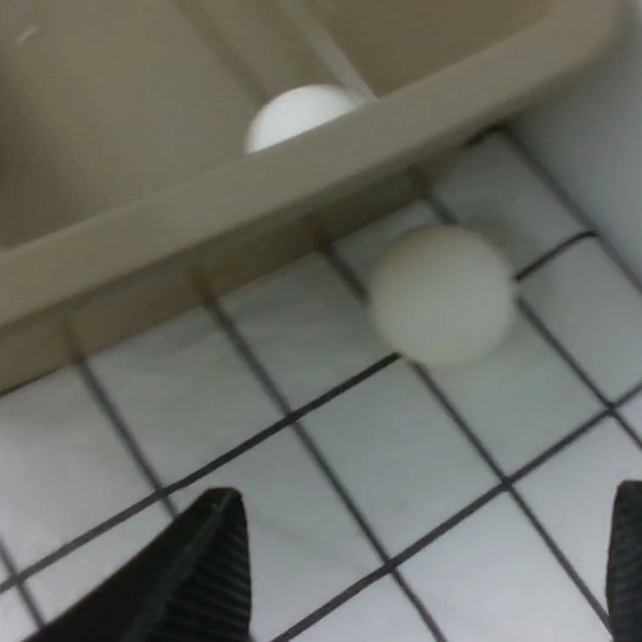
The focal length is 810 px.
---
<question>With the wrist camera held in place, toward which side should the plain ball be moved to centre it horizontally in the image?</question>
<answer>left</answer>
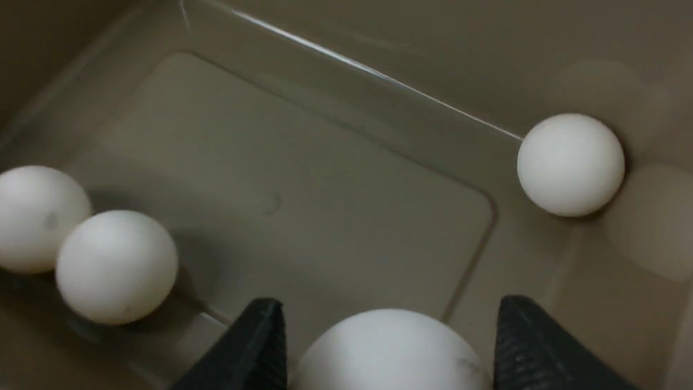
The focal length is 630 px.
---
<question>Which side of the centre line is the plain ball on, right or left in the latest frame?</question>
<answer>left</answer>
